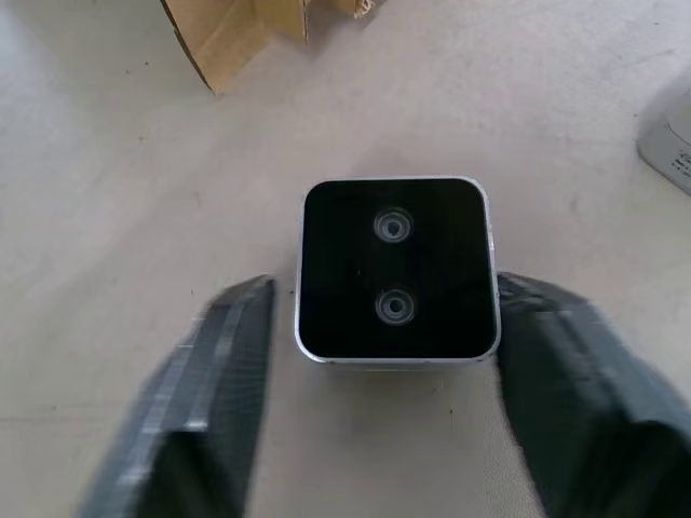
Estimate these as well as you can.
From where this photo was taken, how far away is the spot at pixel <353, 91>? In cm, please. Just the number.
13.5
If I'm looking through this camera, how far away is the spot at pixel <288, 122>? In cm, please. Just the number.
13.2
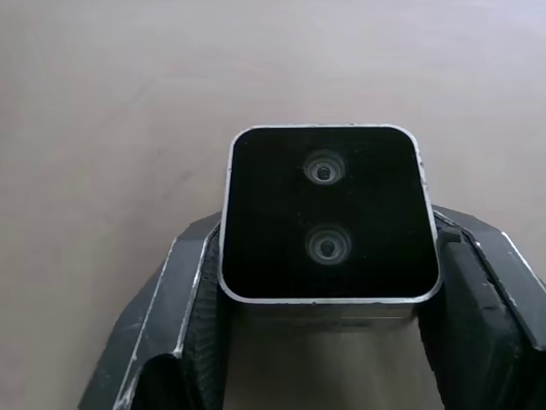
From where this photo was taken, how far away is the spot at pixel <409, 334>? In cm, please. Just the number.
9.4
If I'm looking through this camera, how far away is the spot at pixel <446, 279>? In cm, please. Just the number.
7.2
